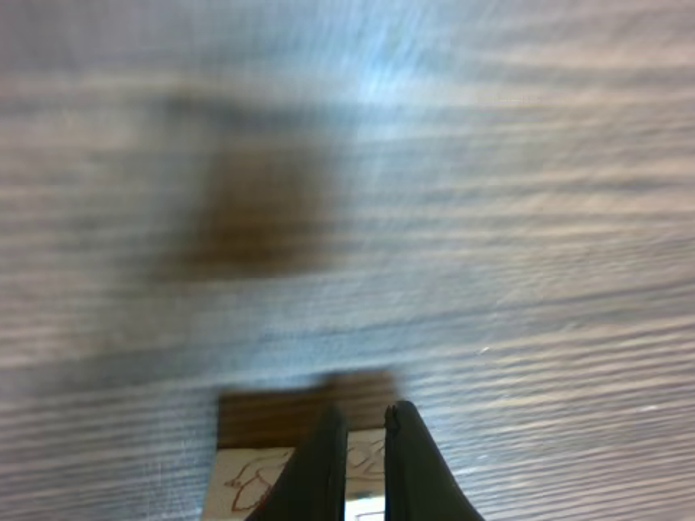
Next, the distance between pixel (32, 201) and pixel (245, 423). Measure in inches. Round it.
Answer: 3 inches
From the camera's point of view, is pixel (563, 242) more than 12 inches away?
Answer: nope
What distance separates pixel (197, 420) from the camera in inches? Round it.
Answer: 5 inches
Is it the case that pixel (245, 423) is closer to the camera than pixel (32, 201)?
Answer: nope
